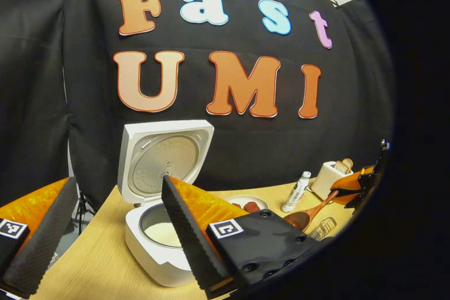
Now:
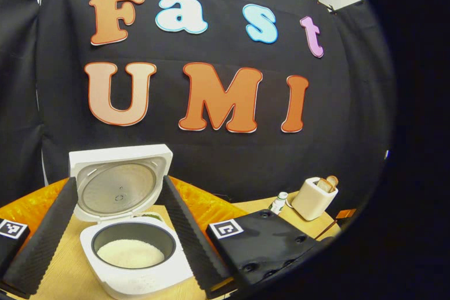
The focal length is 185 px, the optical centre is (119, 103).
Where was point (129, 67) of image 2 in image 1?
[158, 55]
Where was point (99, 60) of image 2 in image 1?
[128, 49]
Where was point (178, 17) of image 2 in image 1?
[201, 10]
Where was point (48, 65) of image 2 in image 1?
[76, 55]
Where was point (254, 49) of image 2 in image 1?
[271, 39]
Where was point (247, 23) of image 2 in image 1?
[263, 16]
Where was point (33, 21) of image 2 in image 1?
[59, 12]
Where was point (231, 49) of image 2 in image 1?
[251, 39]
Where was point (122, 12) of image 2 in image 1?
[147, 5]
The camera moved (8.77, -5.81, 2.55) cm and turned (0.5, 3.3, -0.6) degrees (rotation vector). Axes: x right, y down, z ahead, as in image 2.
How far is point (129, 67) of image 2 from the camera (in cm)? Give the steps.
In image 1: (158, 55)
Lens distortion: too large to triangulate
Estimated depth ≈ 77.4 cm
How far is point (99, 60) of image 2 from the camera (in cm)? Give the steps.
In image 1: (128, 49)
Lens distortion: too large to triangulate
Estimated depth ≈ 81.6 cm
